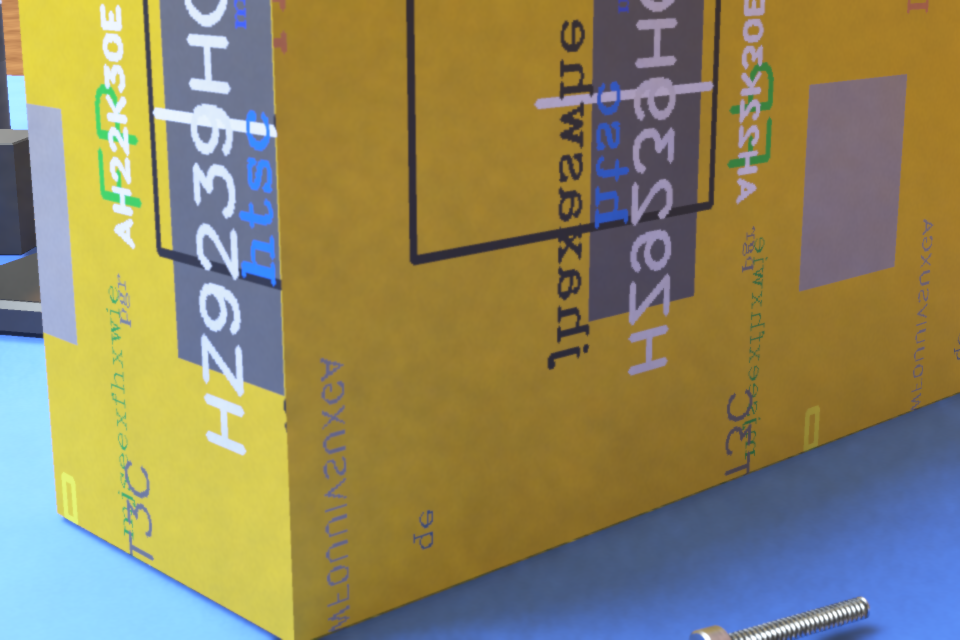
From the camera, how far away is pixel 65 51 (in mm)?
204

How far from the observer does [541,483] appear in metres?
0.21

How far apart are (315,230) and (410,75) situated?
2.3 centimetres

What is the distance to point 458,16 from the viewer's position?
187 mm

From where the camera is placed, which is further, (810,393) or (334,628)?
(810,393)

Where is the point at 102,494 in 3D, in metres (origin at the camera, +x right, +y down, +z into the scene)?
(-0.055, 0.025, 0.218)

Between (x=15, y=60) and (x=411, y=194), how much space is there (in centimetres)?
428.8

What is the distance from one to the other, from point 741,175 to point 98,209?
0.10 meters

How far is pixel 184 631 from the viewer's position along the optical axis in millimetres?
193

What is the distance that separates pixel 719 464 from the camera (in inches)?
9.51

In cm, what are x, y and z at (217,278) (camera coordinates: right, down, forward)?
(-3.2, -0.5, 18.6)

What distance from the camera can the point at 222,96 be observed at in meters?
0.18

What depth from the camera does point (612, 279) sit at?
0.708 feet

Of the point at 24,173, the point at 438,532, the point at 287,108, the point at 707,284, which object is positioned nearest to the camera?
the point at 287,108

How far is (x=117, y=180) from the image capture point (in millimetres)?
200

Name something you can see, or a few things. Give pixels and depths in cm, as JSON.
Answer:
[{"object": "bolt", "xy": [794, 623], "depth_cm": 18.6}]

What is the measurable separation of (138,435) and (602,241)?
0.07m

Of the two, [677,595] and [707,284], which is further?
[707,284]
